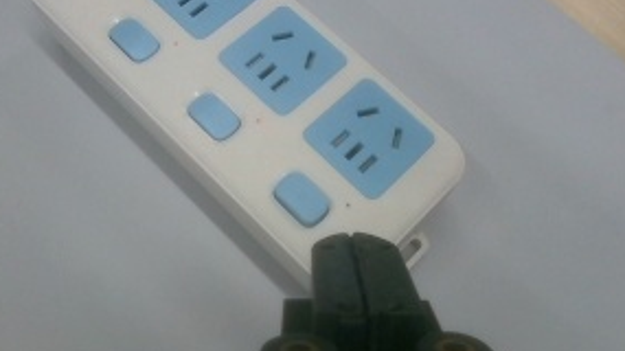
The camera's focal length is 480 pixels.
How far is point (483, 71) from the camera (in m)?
0.209
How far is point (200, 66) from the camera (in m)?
0.167
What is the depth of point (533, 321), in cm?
18.2
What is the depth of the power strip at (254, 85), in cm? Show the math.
True span: about 7.3 cm
Opposite edges: (180, 160), (319, 21)
Span in pixels = sqrt((319 - 180)^2 + (160 - 21)^2) = 197 px
Distance from the camera = focal length * true span / span in pixels = 480 * 7.3 / 197 = 17.8 cm
